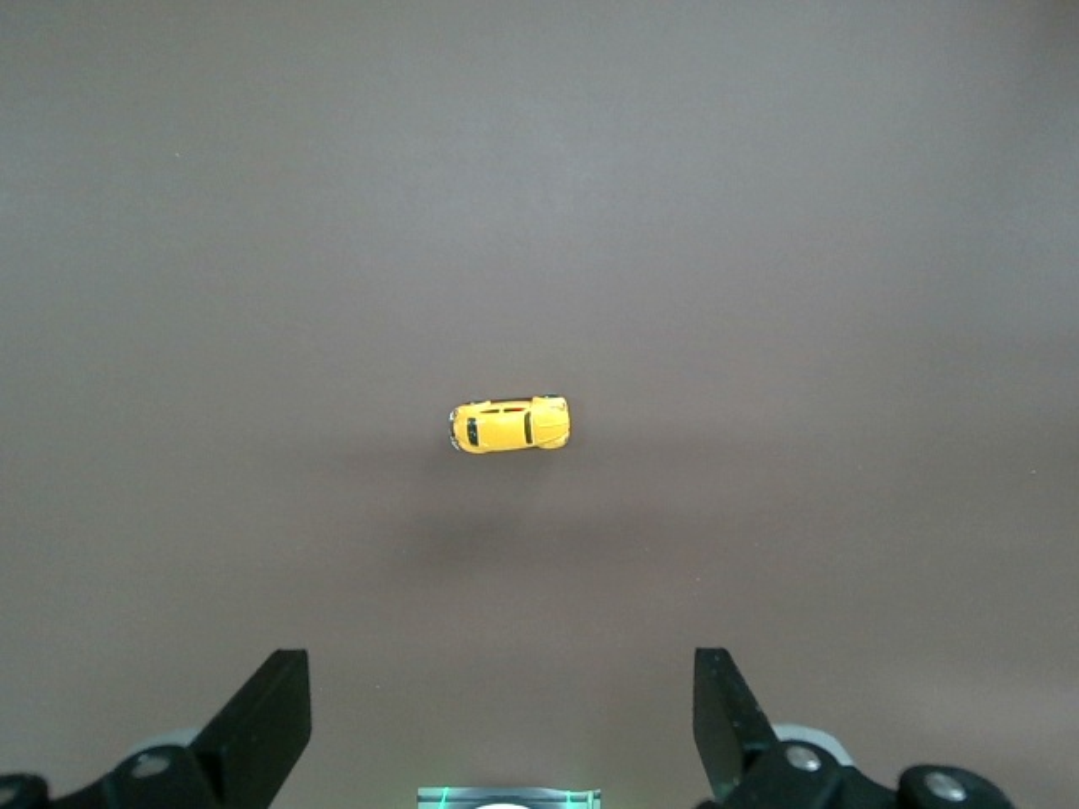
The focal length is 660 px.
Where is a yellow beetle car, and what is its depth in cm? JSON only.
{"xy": [496, 425], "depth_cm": 58.1}
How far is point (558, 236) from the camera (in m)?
0.584
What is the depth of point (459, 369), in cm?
60.7
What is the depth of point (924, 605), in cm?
65.6
